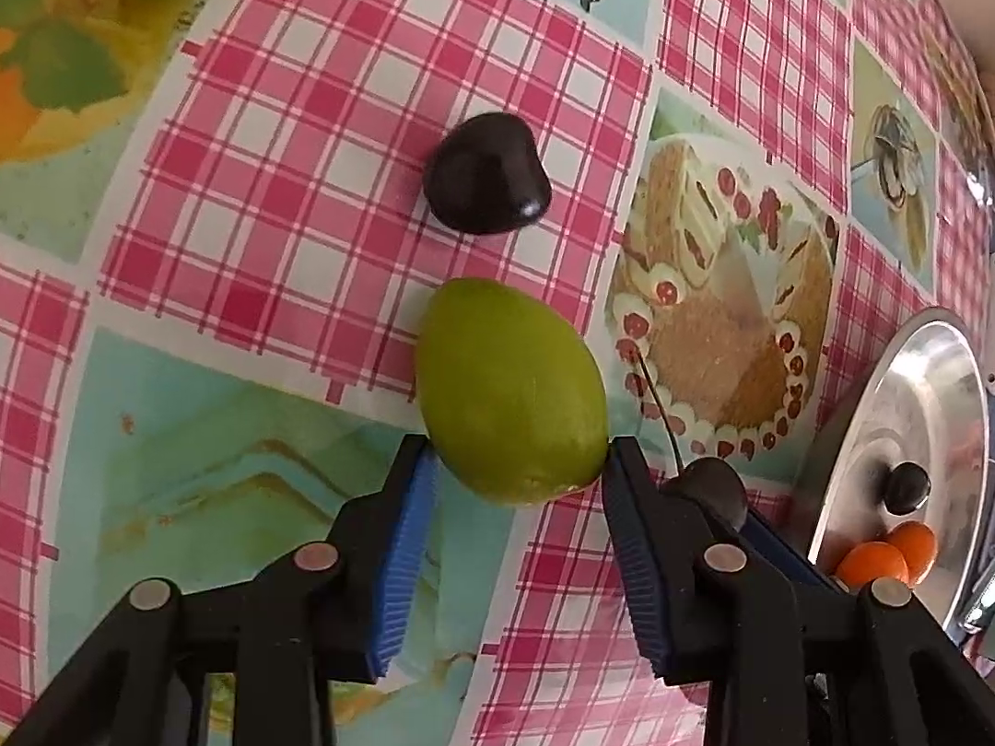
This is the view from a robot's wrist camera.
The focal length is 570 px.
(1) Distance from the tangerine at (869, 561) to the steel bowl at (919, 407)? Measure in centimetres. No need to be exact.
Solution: 11 centimeters
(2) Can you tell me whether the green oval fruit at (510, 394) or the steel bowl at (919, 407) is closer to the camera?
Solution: the green oval fruit
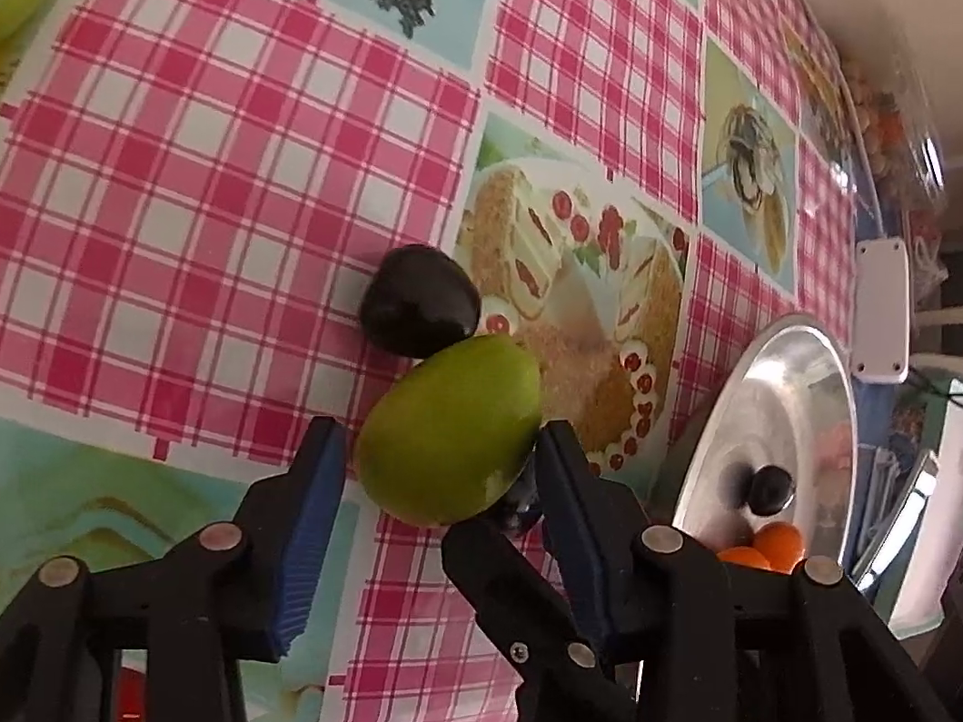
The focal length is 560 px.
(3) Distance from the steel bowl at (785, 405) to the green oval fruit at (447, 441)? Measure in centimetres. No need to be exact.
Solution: 25 centimeters
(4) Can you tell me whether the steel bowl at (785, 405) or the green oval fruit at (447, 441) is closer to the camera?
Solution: the green oval fruit
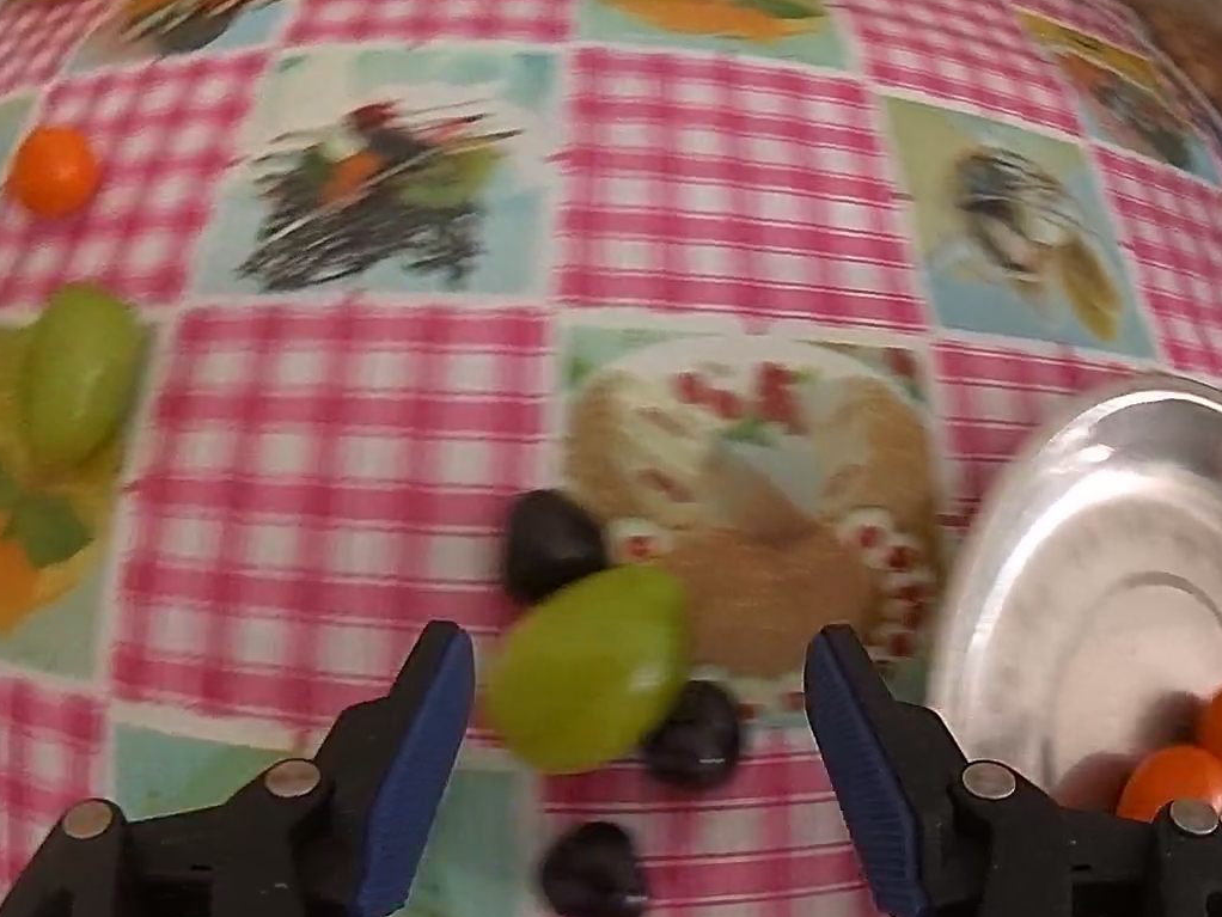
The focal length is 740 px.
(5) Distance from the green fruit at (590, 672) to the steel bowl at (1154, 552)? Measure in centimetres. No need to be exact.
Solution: 20 centimeters
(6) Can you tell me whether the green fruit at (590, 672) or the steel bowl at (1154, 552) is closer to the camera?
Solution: the green fruit
